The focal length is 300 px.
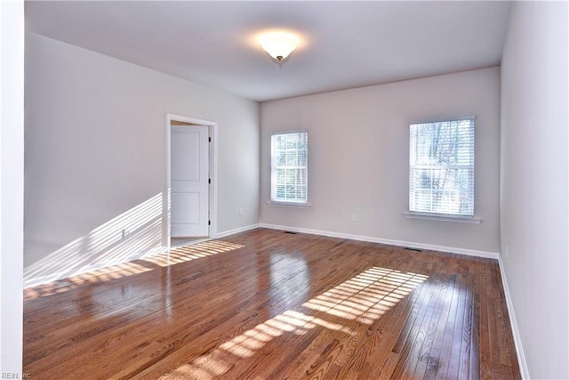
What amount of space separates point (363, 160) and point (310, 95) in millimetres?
1636

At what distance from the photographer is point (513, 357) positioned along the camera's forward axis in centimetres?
196

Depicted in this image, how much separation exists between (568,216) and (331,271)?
2.88 meters

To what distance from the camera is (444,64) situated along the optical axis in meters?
4.11

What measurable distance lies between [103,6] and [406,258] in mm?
4504

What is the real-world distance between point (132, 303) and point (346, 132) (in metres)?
4.20

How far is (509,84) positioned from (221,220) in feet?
15.0

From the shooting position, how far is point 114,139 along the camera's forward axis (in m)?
3.95

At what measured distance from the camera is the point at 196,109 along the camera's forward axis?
505cm

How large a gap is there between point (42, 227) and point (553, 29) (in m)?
4.38

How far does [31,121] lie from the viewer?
320 cm

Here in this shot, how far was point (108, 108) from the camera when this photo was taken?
3.87 metres

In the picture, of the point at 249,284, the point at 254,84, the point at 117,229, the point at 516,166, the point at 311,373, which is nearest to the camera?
the point at 311,373

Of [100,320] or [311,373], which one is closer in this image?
[311,373]

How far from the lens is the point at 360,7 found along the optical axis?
2.70 m

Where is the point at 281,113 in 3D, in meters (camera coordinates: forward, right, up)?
(6.20, -0.06, 1.56)

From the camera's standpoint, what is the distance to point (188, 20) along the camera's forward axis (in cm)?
295

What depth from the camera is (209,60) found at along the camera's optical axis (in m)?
3.99

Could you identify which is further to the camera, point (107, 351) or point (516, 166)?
point (516, 166)

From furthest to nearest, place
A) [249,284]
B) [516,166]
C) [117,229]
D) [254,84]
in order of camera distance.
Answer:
1. [254,84]
2. [117,229]
3. [249,284]
4. [516,166]

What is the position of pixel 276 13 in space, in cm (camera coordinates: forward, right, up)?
(284, -8, 164)

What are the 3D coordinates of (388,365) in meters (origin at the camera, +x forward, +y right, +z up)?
(1.88, 0.65, -1.08)

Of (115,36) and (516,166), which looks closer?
(516,166)
